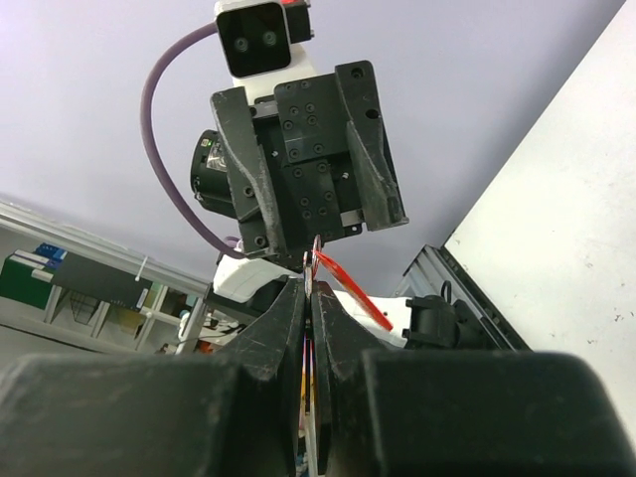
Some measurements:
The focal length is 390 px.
Input: From this vantage point, how far off is pixel (550, 293)?
Output: Approximately 56.0cm.
Input: From this vantage point, how far off is pixel (197, 66)?
Output: Approximately 65.6cm.
Input: From this vantage point, how far off is pixel (270, 264)?
Output: Approximately 44.3cm.
Input: From this vantage point, how far off is pixel (27, 258)?
Output: Approximately 258.0cm.
Input: From this vantage point, how far off is pixel (326, 93)?
Output: Approximately 23.7cm.
Input: From this vantage point, how far off is pixel (394, 28)?
Output: Approximately 66.3cm.
